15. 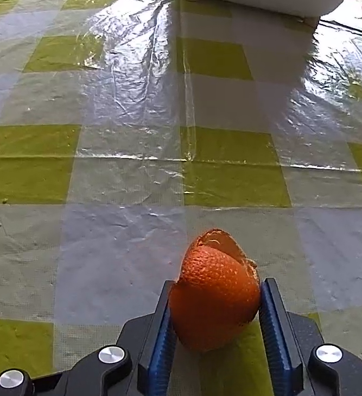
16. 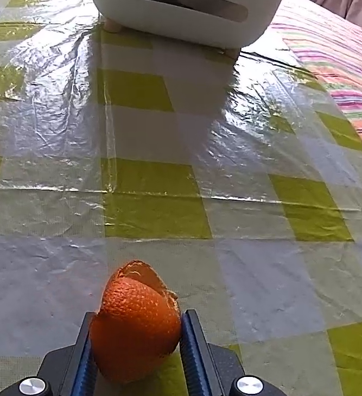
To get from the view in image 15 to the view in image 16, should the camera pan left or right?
Right.
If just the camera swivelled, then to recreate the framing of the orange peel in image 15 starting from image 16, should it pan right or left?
Left.
